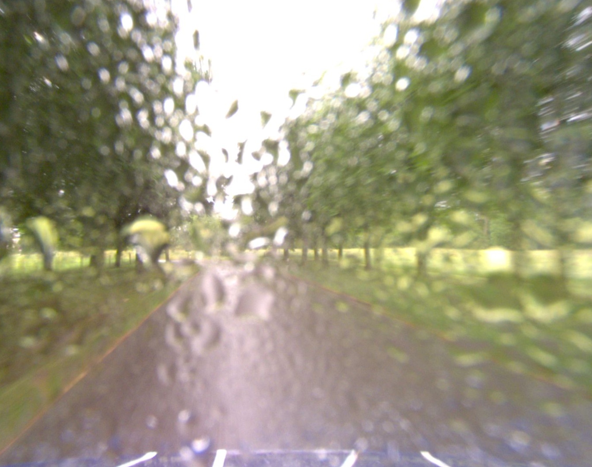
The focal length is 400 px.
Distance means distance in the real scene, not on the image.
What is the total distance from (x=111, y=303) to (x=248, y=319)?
695 centimetres

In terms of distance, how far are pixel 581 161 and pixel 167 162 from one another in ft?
51.1

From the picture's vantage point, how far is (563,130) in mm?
15932

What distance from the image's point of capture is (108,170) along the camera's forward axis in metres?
16.7

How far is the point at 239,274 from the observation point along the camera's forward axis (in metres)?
25.4

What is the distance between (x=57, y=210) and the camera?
2457cm

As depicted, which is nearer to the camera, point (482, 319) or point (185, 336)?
point (185, 336)

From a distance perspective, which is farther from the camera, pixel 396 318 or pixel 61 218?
pixel 61 218

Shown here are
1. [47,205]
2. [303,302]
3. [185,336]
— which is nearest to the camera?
[185,336]

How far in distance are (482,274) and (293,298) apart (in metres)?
20.7

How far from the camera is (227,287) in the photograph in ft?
53.0

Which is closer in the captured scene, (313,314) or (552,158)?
(313,314)

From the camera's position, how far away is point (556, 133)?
53.0 feet

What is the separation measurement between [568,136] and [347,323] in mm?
11476

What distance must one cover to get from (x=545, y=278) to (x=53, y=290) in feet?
84.6

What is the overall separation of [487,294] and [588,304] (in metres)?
3.17

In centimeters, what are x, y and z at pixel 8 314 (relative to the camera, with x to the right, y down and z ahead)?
(-768, 215, 922)

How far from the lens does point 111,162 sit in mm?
18940

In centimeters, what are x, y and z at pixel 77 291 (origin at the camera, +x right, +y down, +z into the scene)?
(-920, 239, 1506)

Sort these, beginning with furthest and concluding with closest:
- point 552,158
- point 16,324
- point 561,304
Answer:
point 552,158 → point 561,304 → point 16,324

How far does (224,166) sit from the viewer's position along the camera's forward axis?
2982 centimetres

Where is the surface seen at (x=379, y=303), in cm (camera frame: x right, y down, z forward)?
(214, 198, 1172)

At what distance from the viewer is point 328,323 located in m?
9.19
